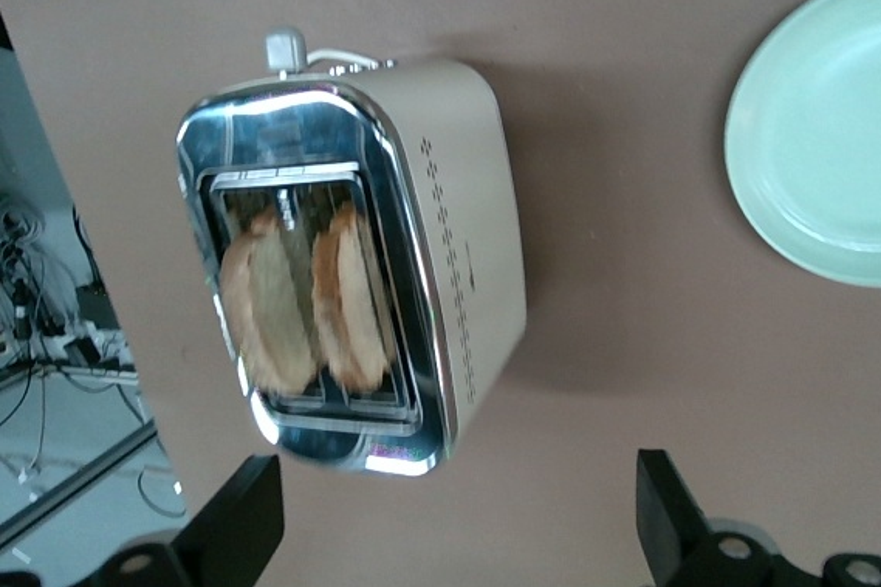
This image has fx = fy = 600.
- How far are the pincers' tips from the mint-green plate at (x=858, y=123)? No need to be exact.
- It's 14 inches.
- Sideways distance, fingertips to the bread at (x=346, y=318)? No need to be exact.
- For the bread at (x=346, y=318): 3 inches to the left.
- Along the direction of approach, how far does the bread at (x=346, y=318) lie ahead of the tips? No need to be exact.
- Still 6 inches.
